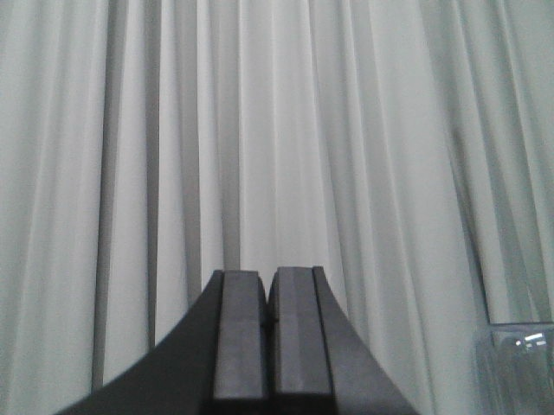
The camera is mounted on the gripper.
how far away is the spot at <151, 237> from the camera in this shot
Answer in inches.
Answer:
Roughly 34.5 inches.
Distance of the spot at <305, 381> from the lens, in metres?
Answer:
0.072 metres.
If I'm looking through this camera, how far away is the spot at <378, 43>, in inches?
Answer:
Maybe 41.2 inches.
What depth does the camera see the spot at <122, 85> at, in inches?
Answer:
I'd say 38.1 inches.
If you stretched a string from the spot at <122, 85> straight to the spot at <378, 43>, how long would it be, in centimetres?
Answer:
That's roughly 61.5 centimetres.
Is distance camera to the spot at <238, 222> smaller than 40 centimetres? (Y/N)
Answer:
N
